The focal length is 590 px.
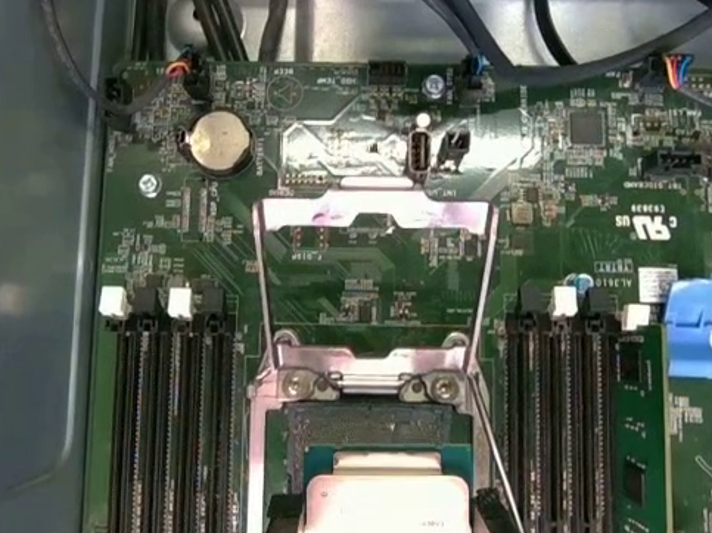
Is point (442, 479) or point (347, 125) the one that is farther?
point (347, 125)

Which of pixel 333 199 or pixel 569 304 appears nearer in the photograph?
pixel 333 199

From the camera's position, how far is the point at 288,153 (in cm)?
19.7

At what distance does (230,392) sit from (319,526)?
0.06 meters

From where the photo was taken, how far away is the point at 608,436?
0.18 metres

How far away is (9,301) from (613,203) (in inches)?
7.20

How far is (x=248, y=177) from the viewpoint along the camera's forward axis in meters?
0.20

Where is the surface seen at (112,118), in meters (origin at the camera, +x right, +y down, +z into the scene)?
(-0.080, -0.048, 0.191)

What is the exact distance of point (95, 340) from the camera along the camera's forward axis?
188 mm

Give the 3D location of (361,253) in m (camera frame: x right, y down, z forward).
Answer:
(0.002, -0.004, 0.192)

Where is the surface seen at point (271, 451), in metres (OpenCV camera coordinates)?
(-0.026, 0.058, 0.182)

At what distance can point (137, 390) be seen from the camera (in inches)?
7.26

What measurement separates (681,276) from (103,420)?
0.19 m

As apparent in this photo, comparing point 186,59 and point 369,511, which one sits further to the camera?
point 186,59

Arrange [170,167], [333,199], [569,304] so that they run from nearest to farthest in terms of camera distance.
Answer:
1. [333,199]
2. [569,304]
3. [170,167]

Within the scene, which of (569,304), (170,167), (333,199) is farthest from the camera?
(170,167)

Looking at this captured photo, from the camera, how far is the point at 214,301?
174 millimetres

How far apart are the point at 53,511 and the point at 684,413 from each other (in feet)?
0.65

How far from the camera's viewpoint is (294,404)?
181mm

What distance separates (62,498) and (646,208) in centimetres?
20.7

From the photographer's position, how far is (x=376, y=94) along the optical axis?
0.655 ft

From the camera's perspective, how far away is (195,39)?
0.22 m
